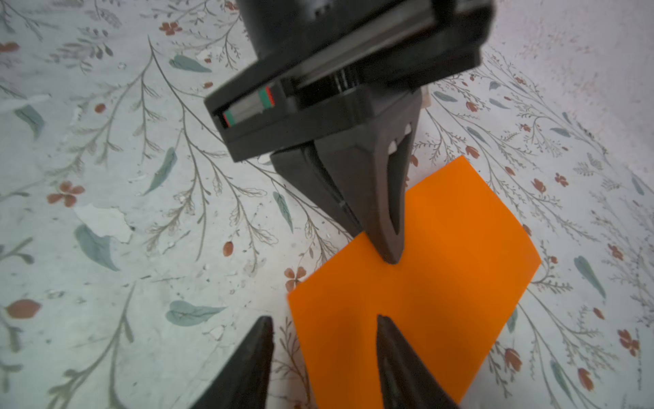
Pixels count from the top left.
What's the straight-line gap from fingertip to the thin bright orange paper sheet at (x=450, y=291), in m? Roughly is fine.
0.08 metres
